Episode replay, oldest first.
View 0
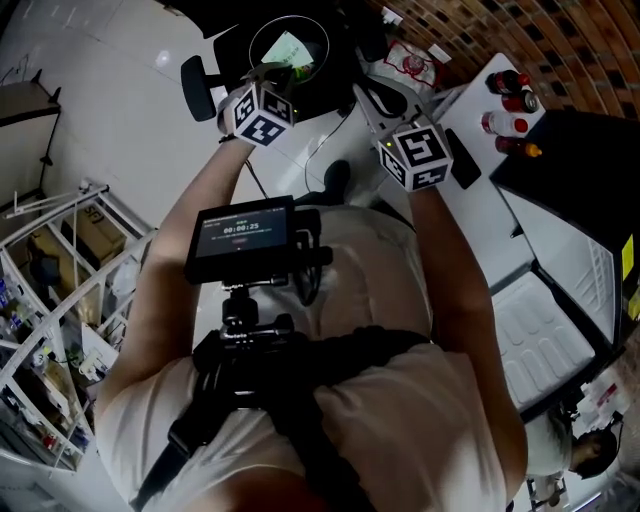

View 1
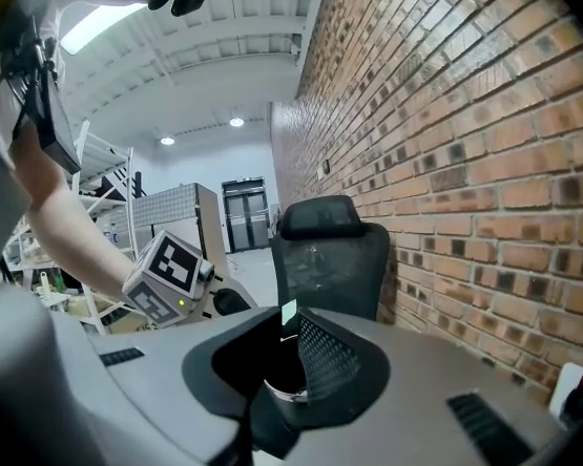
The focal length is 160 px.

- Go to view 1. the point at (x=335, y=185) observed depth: 1.065 meters
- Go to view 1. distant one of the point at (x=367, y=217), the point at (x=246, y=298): The point at (x=367, y=217)
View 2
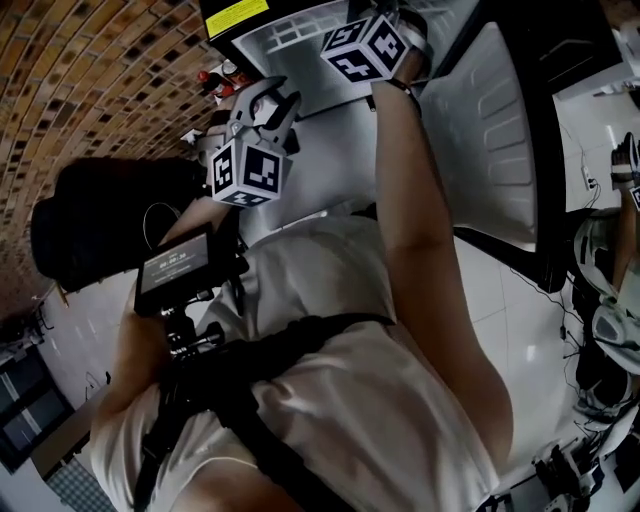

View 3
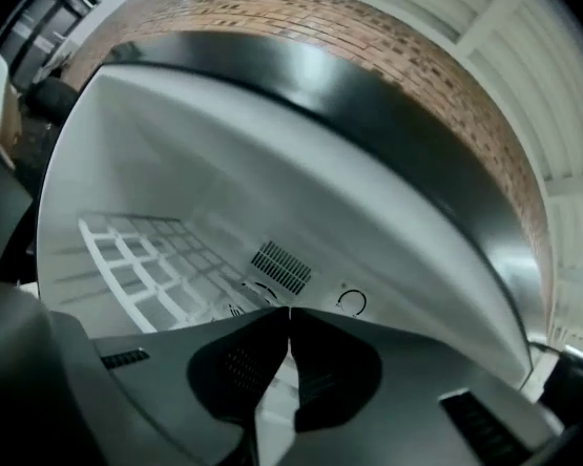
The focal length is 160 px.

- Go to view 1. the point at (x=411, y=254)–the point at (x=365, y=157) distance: 0.472 meters
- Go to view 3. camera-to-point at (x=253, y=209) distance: 0.240 meters
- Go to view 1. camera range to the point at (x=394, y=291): 0.591 meters
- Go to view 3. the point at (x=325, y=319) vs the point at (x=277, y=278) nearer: The point at (x=325, y=319)
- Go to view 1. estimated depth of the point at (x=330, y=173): 1.105 meters
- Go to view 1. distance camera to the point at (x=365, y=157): 0.664 meters
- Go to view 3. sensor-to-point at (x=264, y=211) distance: 0.239 meters
